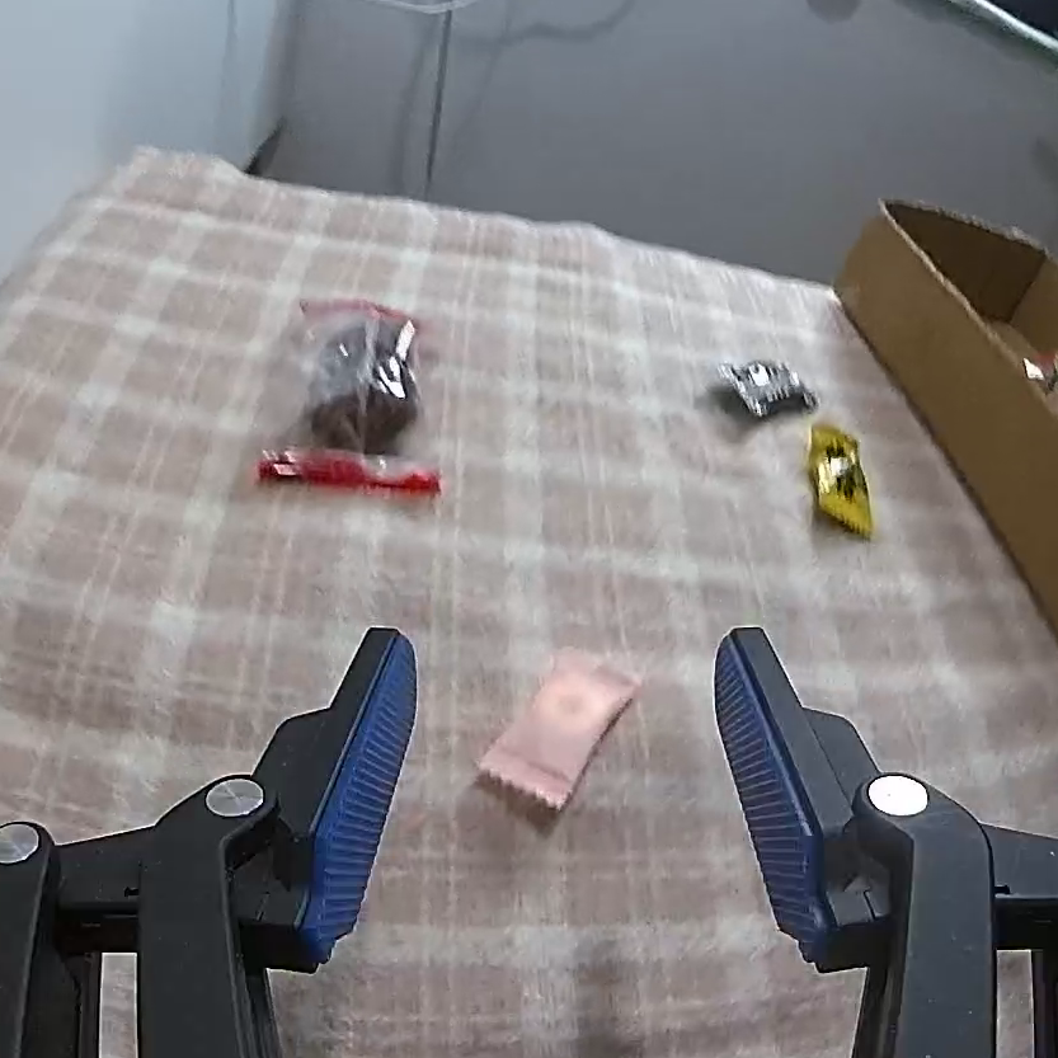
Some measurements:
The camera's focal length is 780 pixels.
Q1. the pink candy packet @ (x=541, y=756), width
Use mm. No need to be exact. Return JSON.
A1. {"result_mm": 20}

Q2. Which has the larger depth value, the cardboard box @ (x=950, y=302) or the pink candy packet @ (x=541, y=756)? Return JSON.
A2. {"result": "cardboard box"}

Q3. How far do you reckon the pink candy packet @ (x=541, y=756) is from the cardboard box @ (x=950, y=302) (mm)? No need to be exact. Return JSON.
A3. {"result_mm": 260}

